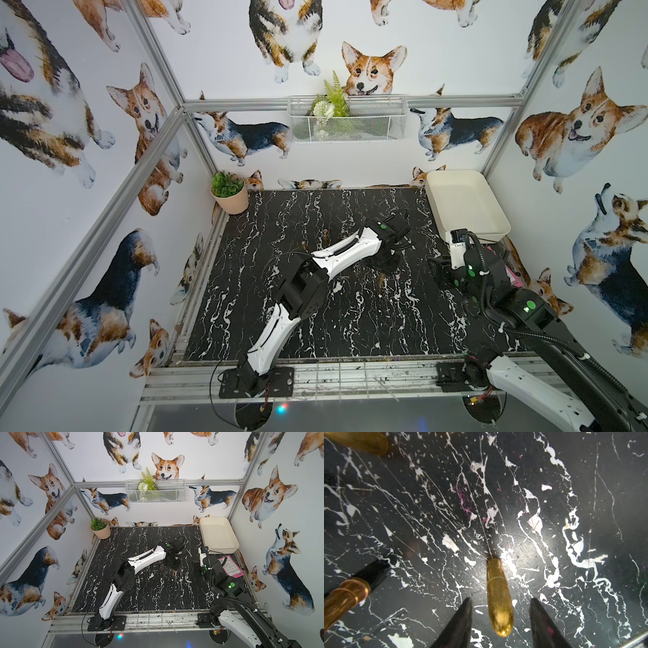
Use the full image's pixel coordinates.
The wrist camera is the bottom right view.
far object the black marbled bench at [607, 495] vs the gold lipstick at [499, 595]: the black marbled bench
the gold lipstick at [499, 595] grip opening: 2 centimeters
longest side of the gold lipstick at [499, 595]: 7 centimeters
